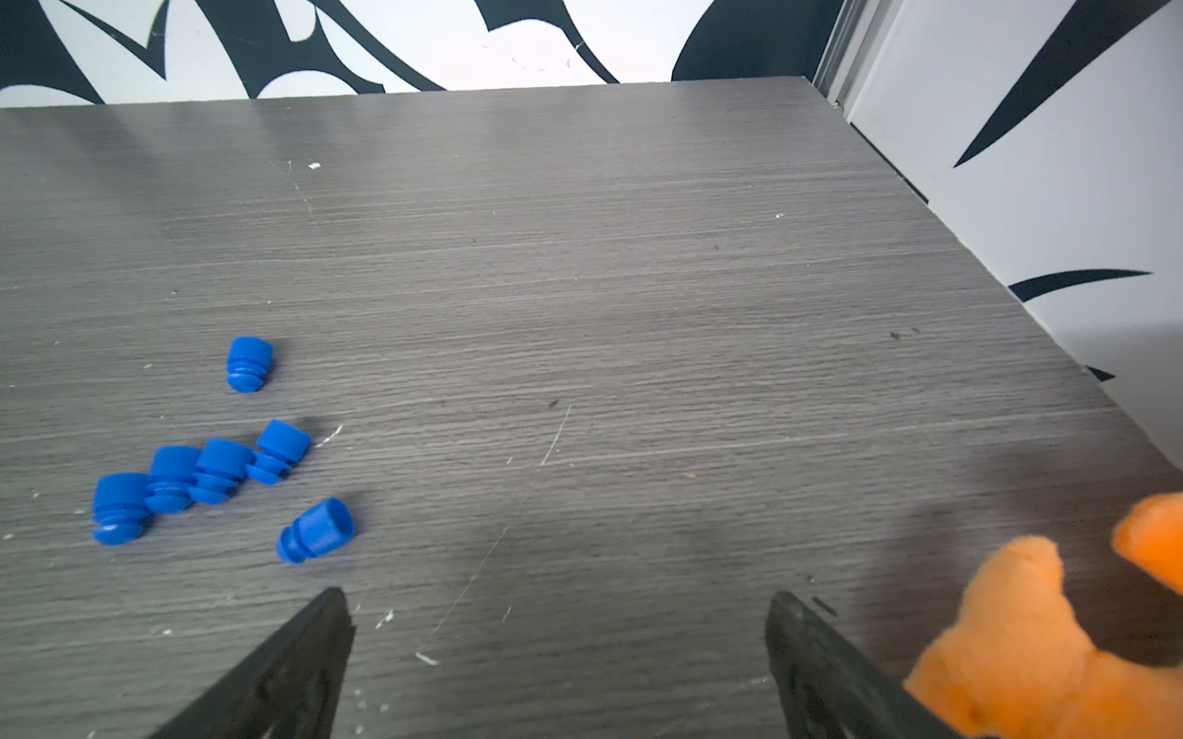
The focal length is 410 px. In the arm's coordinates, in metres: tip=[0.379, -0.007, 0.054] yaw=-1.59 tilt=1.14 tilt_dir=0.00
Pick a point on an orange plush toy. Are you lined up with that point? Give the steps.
Orange plush toy: pixel (1024, 640)
Where the gripper would land if it went straight down: (578, 641)
Offset right in the image ≈ 0.103 m
Offset up in the image ≈ -0.005 m
Image right, in the arm's axes = (cos(yaw), sin(yaw)) = (cos(-1.59), sin(-1.59)) = (-0.019, -1.000)
Image up, in the arm's axes = (-sin(yaw), cos(yaw)) = (1.000, -0.019)
Move = offset right × image right + offset up × image up = 0.103 × (-0.019, -1.000) + (-0.005) × (1.000, -0.019) = (-0.007, -0.103) m
Goal = tip + move = (0.379, -0.007) + (-0.007, -0.103) = (0.372, -0.110) m
Distance to move = √((-0.007)² + (-0.103)²) = 0.103 m
Lined up (within 0.02 m)? 0.103 ≥ 0.02, so no
